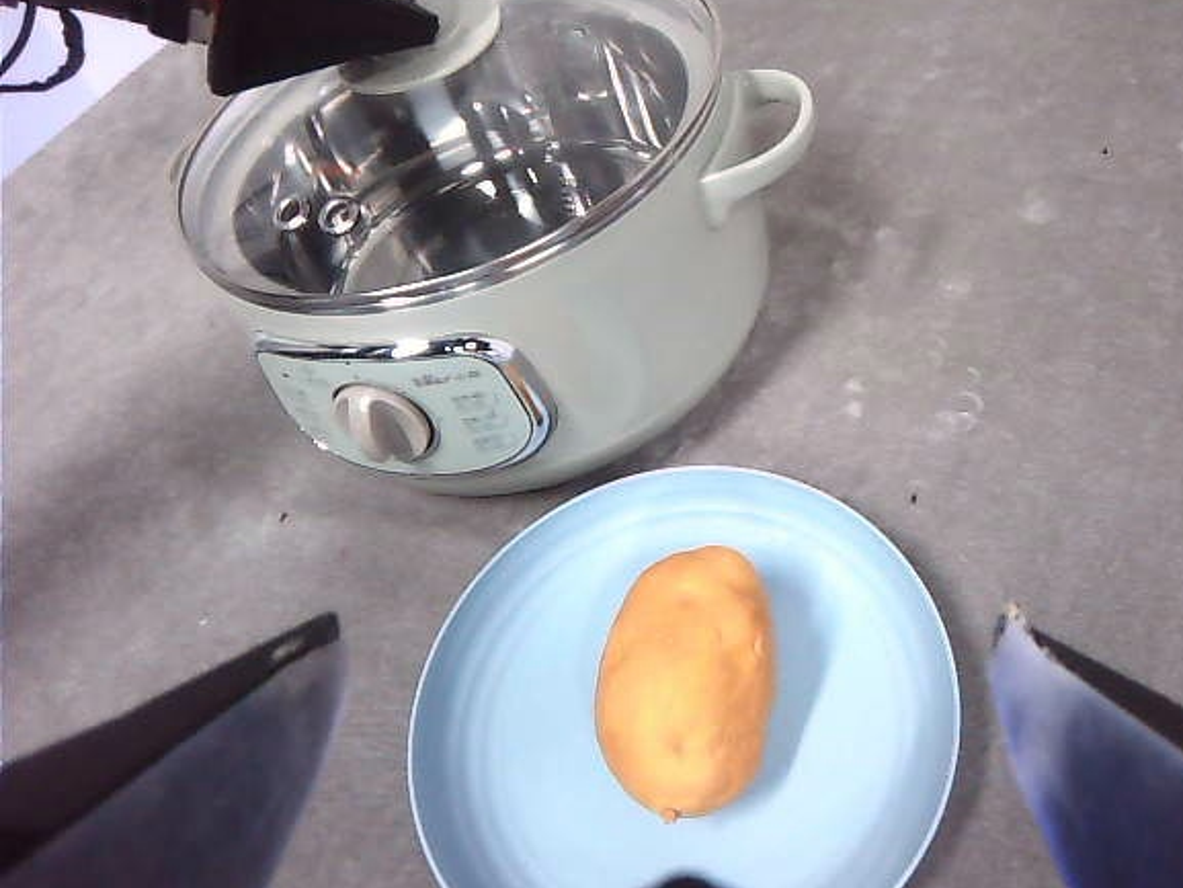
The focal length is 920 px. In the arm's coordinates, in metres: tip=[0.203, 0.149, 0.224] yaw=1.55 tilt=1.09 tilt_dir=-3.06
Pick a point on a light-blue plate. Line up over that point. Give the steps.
Light-blue plate: pixel (540, 848)
Where the gripper would land: below the picture
Error right in the picture ≈ -0.085 m
Error up in the picture ≈ 0.042 m
Picture right, in the arm's axes = (cos(yaw), sin(yaw)) = (cos(1.55), sin(1.55)) = (0.021, 1.000)
Picture up, in the arm's axes = (-sin(yaw), cos(yaw)) = (-1.000, 0.021)
Move = error right × picture right + error up × picture up = -0.085 × (0.021, 1.000) + 0.042 × (-1.000, 0.021) = (-0.044, -0.084) m
New position = tip + move = (0.203, 0.149) + (-0.044, -0.084) = (0.159, 0.065) m
Length of the move = √((-0.044)² + (-0.084)²) = 0.095 m
Already lined up (within 0.02 m)? 0.095 ≥ 0.02, so no
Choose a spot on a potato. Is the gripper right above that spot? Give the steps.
Potato: pixel (685, 679)
Where the gripper would land: below the picture
Error right in the picture ≈ -0.024 m
Error up in the picture ≈ 0.074 m
Picture right, in the arm's axes = (cos(yaw), sin(yaw)) = (cos(1.55), sin(1.55)) = (0.021, 1.000)
Picture up, in the arm's axes = (-sin(yaw), cos(yaw)) = (-1.000, 0.021)
Move = error right × picture right + error up × picture up = -0.024 × (0.021, 1.000) + 0.074 × (-1.000, 0.021) = (-0.075, -0.022) m
New position = tip + move = (0.203, 0.149) + (-0.075, -0.022) = (0.128, 0.127) m
Length of the move = √((-0.075)² + (-0.022)²) = 0.078 m
Lined up (within 0.02 m)? 0.078 ≥ 0.02, so no
